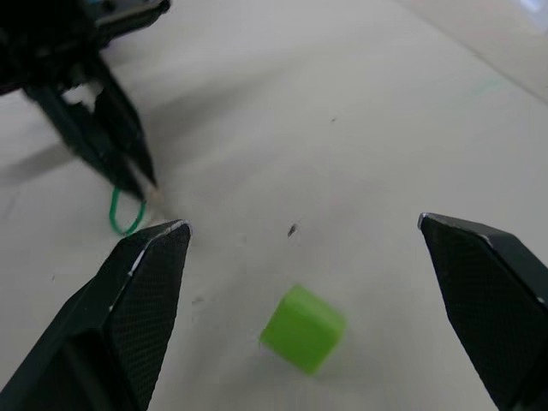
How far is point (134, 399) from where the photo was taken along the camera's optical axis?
0.06 meters

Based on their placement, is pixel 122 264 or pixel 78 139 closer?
pixel 122 264

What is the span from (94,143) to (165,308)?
0.332 ft

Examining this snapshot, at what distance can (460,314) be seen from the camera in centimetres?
8.1

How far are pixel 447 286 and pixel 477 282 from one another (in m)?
0.01

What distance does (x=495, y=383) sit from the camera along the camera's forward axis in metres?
0.07

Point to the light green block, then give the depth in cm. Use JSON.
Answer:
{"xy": [304, 327], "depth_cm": 13.1}

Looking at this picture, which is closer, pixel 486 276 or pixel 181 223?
pixel 486 276

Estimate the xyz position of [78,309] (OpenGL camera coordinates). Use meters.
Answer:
(-0.035, -0.019, -0.059)

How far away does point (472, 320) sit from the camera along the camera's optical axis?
0.249ft

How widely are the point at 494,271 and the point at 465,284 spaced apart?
12mm

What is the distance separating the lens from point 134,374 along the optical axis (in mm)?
64

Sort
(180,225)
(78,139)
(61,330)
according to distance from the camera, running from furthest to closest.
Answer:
1. (78,139)
2. (180,225)
3. (61,330)

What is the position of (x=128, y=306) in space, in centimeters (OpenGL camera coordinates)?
(-2.7, -1.9, -6.2)

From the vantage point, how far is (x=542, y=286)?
6.0cm

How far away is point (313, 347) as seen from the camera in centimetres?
13.1

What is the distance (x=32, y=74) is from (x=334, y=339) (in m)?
0.16

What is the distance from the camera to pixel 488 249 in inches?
2.76
